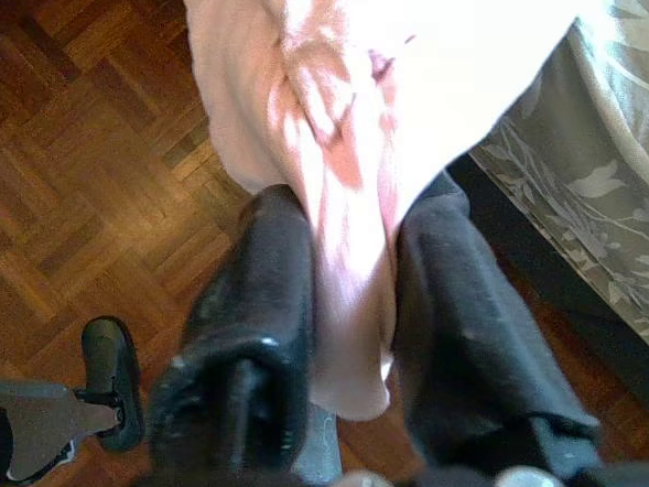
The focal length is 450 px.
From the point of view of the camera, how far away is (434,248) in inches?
2.48

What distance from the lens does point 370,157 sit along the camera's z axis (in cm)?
7.1

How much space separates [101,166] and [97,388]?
335 millimetres

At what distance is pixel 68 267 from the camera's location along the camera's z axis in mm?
683

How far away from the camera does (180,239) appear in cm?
68.7

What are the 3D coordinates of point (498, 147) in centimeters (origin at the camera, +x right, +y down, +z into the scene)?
(16.8, -9.3, 42.2)

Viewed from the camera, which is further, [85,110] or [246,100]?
[85,110]

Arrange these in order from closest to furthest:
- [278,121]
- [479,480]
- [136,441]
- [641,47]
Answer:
[479,480], [278,121], [641,47], [136,441]

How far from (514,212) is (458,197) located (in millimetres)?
490

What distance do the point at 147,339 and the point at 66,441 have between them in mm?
236

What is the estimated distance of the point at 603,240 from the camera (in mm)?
407

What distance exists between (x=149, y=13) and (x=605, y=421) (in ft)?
3.24

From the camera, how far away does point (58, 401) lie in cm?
43.5

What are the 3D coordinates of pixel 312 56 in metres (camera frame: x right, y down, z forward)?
(-0.002, -0.031, 0.074)

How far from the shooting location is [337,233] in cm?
6.9

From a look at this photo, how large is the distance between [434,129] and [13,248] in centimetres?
78.9

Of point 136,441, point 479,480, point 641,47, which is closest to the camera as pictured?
point 479,480

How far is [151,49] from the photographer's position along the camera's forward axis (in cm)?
69.4

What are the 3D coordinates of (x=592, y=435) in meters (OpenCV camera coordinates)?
(0.041, 0.030, 0.066)

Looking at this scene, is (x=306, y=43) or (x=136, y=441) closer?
(x=306, y=43)

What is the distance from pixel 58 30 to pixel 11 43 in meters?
0.08

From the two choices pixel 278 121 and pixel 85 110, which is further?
pixel 85 110

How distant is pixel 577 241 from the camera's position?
1.510 ft
